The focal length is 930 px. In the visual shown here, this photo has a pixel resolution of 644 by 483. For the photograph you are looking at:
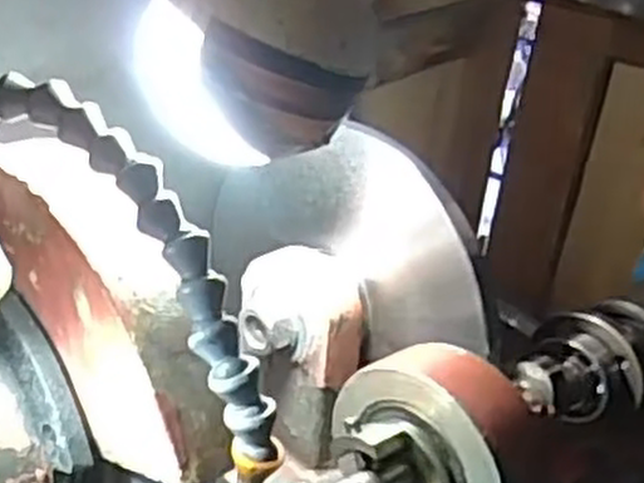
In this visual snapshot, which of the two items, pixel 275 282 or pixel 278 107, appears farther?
pixel 275 282

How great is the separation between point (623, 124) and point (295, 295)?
975 mm

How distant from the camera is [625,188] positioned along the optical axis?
4.408ft

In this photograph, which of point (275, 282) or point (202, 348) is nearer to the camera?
point (202, 348)

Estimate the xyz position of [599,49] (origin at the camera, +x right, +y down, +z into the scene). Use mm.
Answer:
(347, -247, 1299)

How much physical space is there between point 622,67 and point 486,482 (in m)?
1.040

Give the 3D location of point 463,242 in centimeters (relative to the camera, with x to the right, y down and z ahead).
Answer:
(5.8, 0.1, 41.5)

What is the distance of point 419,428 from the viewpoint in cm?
36.2

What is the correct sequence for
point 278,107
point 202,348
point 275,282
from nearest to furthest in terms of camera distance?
point 202,348 < point 278,107 < point 275,282

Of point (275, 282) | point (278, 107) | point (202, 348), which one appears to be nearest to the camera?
point (202, 348)

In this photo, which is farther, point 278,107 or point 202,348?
point 278,107

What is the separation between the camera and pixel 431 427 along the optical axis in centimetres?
36.1

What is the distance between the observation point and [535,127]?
1.419 meters

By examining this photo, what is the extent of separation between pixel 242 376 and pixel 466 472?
0.398ft

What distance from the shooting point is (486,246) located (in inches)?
59.56

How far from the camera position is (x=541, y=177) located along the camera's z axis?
4.782 ft

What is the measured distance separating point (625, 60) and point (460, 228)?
3.140 feet

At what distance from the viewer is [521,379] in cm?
41.9

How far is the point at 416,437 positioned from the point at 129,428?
0.379ft

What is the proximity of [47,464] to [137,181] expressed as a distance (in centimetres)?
11.4

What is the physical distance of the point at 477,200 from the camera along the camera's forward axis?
1465mm

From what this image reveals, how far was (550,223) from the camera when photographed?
148.3 centimetres

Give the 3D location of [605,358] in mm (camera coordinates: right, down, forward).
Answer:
(120, 51, 439)
